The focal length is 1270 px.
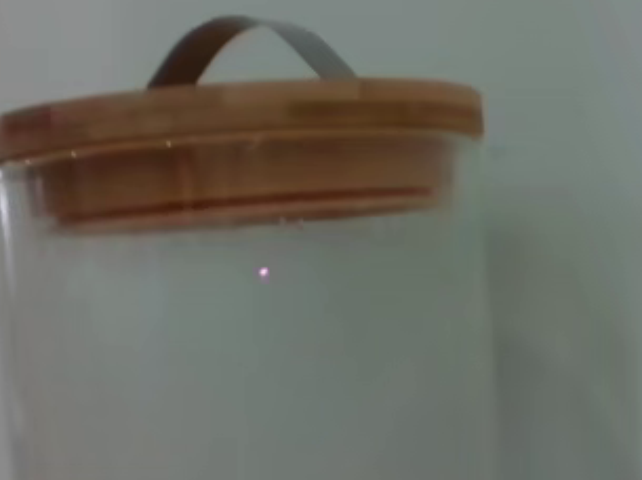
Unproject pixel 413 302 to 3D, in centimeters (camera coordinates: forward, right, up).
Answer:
(37.2, 2.7, -1.8)

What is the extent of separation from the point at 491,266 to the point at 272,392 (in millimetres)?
159

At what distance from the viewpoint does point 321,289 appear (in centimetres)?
35.6

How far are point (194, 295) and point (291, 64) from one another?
89 mm

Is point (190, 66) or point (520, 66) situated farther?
point (520, 66)

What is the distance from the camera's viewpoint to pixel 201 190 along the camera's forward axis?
0.341 metres

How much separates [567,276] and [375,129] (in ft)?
0.484

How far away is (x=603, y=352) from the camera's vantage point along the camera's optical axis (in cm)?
45.5

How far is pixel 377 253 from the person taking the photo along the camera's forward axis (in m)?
0.363

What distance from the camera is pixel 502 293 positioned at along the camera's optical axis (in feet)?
1.593

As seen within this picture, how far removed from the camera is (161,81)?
0.402 m

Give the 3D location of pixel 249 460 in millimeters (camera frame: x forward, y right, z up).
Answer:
(353, -20, -61)

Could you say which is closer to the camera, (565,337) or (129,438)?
(129,438)

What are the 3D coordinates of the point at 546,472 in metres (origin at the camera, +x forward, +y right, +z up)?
(0.477, 0.085, -0.089)

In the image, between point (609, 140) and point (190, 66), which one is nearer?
point (190, 66)

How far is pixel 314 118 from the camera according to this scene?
1.100 ft

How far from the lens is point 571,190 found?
0.460 m

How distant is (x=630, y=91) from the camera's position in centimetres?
44.2

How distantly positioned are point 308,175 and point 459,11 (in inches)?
6.80

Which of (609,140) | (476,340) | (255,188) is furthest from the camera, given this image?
(609,140)

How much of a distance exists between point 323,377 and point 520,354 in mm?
145

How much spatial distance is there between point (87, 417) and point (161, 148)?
3.18 inches

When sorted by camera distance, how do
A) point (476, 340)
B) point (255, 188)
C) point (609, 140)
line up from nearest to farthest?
point (255, 188)
point (476, 340)
point (609, 140)
